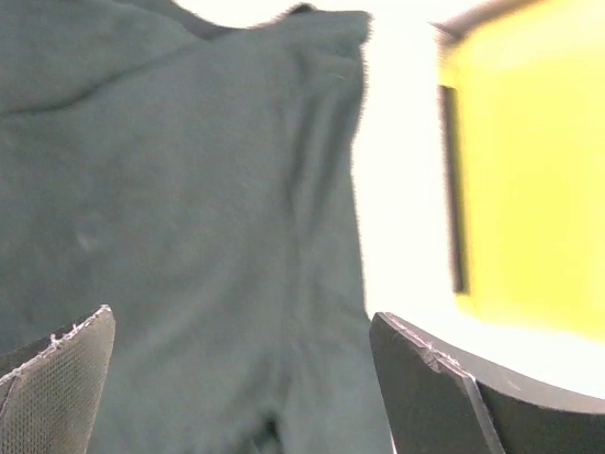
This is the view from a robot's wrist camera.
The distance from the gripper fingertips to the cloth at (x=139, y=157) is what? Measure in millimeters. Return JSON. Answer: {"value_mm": 124}
